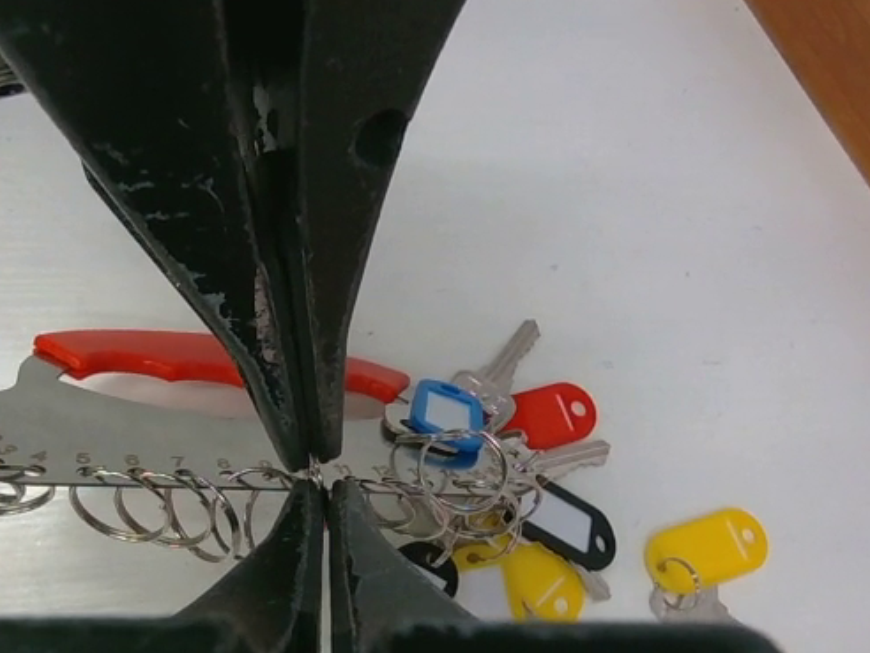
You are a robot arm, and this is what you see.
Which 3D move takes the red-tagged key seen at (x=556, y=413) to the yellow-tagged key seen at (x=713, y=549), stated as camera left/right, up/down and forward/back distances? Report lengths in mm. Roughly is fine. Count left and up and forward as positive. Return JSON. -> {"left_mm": -53, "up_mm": -47, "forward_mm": -5}
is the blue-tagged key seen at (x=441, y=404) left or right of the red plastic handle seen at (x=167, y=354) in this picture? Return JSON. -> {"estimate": "right"}
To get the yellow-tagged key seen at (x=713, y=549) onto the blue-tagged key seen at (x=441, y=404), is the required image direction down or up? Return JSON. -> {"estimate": "up"}
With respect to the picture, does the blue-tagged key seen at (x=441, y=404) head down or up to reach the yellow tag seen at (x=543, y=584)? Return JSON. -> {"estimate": "down"}
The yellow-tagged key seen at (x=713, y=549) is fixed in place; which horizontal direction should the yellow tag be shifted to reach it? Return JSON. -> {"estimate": "right"}
